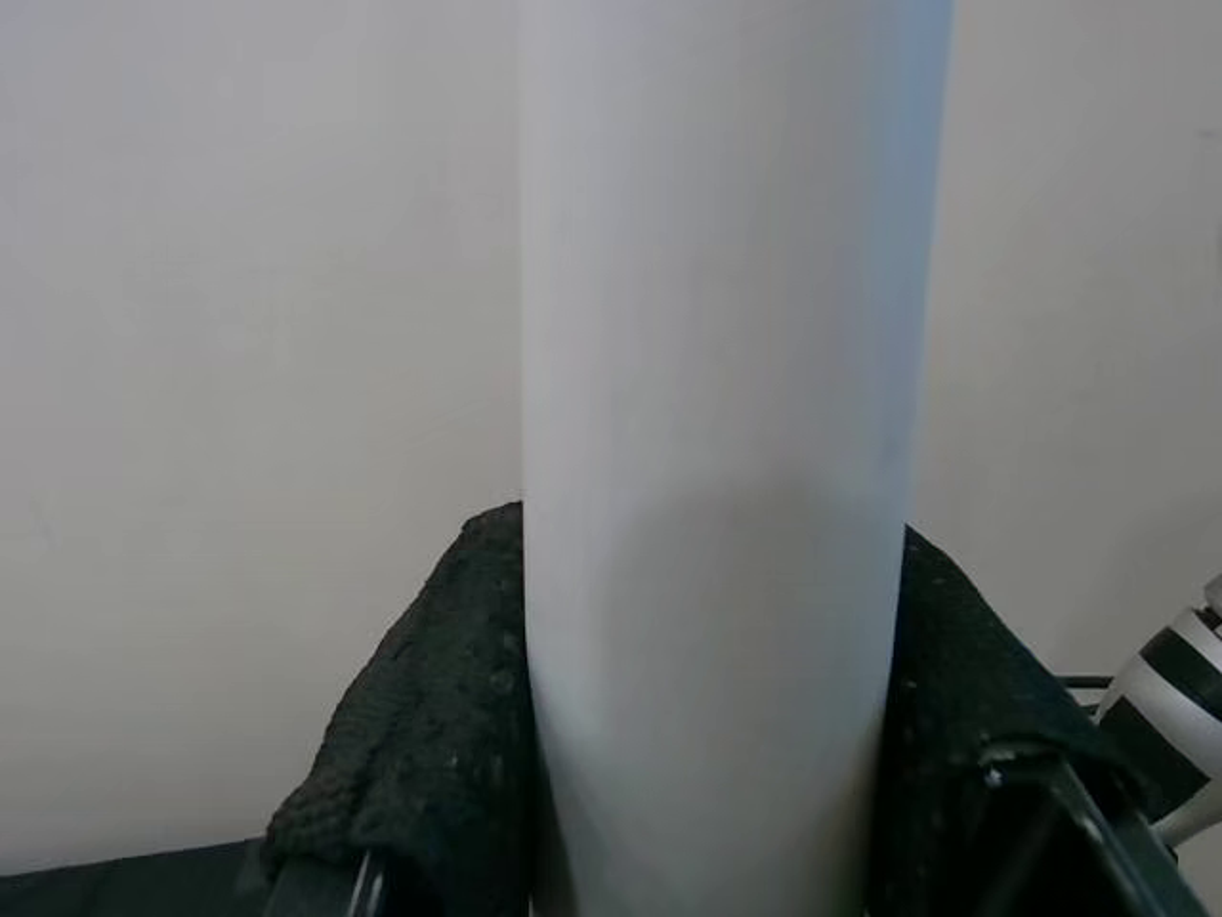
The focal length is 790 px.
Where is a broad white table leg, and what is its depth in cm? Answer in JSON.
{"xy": [718, 438], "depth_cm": 5.6}
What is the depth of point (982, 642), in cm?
6.3
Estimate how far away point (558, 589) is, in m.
0.062
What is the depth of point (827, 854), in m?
0.064
